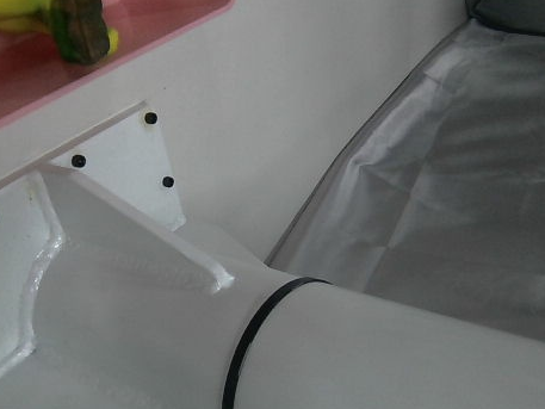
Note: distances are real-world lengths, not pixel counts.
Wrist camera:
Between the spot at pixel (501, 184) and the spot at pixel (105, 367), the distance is 24.9 inches.
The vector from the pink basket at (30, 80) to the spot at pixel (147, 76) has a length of 7.1 inches.
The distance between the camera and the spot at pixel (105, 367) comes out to 13.9 inches.
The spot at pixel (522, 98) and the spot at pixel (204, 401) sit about 34.1 inches from each other.
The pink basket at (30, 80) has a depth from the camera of 11.9 inches.
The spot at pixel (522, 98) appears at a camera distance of 38.4 inches.
